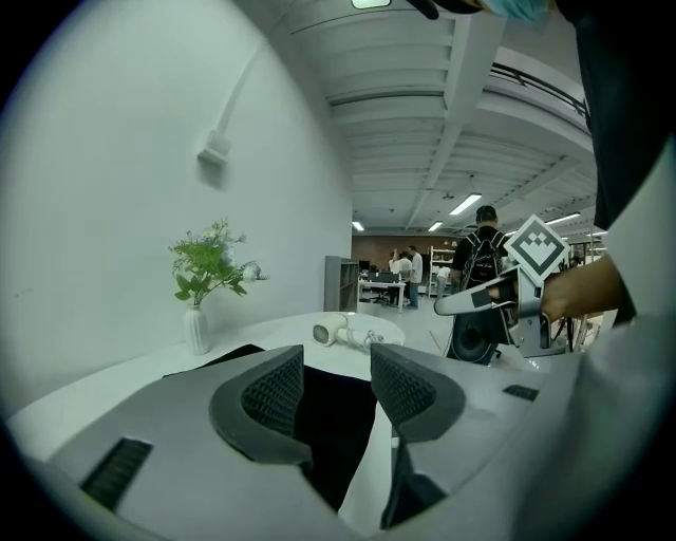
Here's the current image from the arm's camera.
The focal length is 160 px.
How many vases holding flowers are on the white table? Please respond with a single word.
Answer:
One
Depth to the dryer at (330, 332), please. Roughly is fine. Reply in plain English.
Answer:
Close to 0.4 metres.
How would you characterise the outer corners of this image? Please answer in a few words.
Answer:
Dark, with heavy fisheye vignetting
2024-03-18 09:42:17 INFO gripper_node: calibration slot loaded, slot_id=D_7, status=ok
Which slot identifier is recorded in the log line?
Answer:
The recorded slot identifier is D_7.
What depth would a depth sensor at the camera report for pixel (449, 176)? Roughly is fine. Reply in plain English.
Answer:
That's 2.6 metres.
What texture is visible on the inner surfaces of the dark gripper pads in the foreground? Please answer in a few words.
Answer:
A raised, cross-hatched texture
